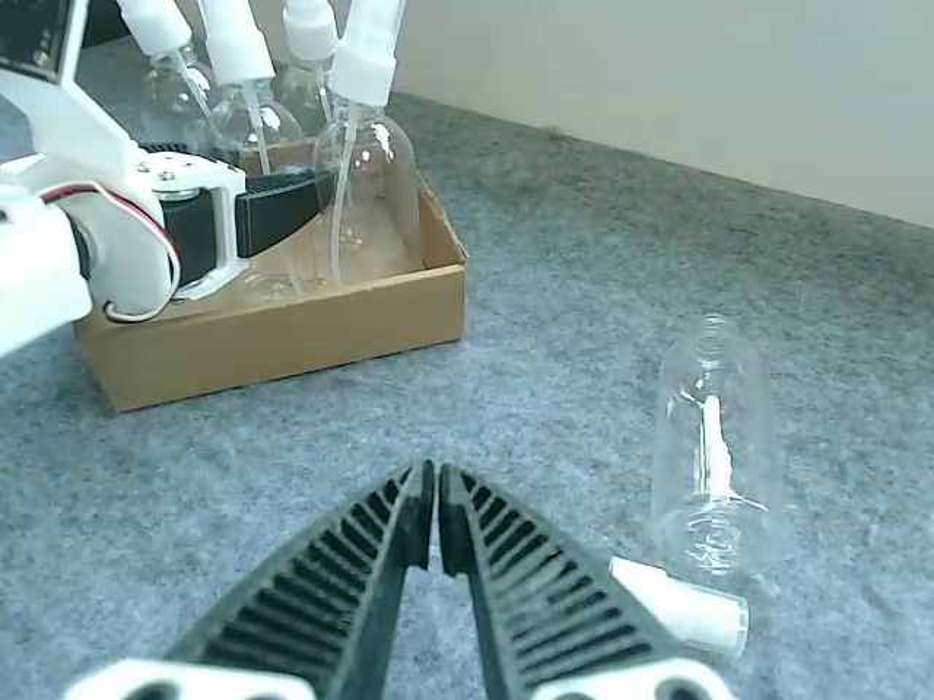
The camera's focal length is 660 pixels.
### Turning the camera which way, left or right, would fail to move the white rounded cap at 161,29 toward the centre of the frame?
right

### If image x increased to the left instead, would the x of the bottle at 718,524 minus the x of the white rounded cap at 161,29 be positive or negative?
negative

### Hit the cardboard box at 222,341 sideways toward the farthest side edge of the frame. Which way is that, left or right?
right

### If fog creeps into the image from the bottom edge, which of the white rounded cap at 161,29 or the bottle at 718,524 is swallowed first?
the bottle

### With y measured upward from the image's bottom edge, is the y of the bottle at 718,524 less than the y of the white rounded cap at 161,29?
yes

